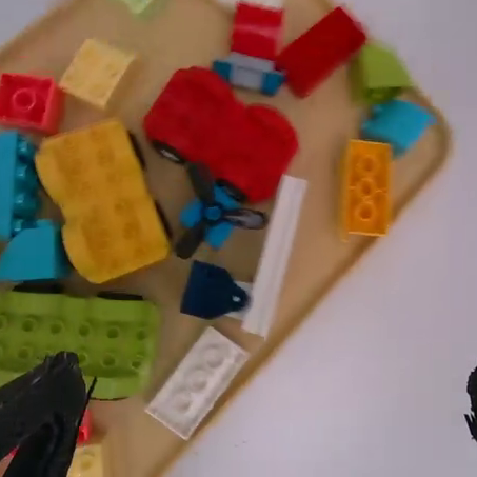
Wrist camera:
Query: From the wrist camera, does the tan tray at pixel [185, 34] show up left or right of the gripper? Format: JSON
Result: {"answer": "left"}
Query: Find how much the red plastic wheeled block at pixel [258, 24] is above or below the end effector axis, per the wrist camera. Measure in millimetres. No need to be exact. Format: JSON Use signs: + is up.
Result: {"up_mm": 75}
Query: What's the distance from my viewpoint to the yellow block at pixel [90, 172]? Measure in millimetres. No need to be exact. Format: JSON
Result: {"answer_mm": 251}
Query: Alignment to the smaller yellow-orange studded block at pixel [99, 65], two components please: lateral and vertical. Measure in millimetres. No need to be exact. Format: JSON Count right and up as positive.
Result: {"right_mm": -120, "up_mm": 49}
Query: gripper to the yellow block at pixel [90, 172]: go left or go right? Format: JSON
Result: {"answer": "left"}
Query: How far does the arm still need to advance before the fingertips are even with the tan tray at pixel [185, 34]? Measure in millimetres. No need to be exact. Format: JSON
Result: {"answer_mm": 270}
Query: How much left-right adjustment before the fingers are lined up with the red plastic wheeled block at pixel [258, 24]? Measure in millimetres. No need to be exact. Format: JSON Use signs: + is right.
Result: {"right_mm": -11}
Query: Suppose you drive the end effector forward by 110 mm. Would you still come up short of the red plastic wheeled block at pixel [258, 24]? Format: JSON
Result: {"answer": true}
